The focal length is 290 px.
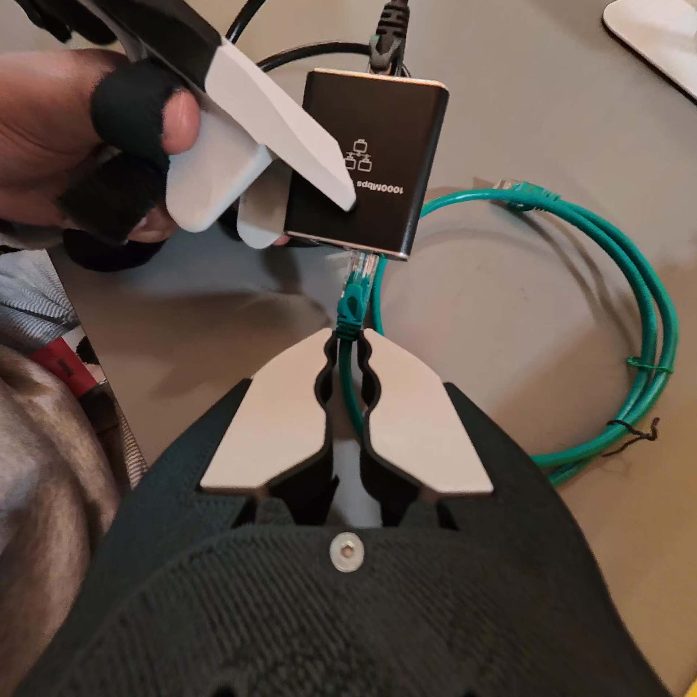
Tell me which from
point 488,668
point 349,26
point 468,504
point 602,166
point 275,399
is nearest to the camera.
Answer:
point 488,668

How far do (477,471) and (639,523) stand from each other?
0.156m

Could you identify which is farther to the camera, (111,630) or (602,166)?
(602,166)

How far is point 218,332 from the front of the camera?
0.164 m

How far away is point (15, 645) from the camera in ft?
0.399

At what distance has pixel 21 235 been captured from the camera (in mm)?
150

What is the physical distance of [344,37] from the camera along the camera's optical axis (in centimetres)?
24.2

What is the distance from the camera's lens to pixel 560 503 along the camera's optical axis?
63 mm

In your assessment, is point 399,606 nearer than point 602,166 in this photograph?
Yes

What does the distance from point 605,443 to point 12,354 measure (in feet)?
1.151

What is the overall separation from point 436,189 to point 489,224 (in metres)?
0.043

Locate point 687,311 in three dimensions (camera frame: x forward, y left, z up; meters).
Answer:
(0.189, -0.217, 0.023)

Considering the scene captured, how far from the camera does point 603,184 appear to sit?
21.5cm

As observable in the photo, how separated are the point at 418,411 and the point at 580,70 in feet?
1.147

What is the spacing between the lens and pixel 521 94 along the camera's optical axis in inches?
9.31

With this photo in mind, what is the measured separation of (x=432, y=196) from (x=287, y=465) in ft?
0.659

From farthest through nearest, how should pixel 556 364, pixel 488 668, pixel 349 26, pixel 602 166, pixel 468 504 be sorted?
pixel 349 26
pixel 602 166
pixel 556 364
pixel 468 504
pixel 488 668

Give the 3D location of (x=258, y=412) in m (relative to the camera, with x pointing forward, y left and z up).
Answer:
(0.083, 0.026, -0.018)

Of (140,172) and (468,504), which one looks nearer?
(468,504)

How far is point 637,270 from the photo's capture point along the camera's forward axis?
0.173 metres

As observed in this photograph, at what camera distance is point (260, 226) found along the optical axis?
154 millimetres

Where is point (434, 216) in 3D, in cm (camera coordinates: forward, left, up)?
(19.7, -5.7, 8.9)

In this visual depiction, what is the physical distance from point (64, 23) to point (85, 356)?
0.181m
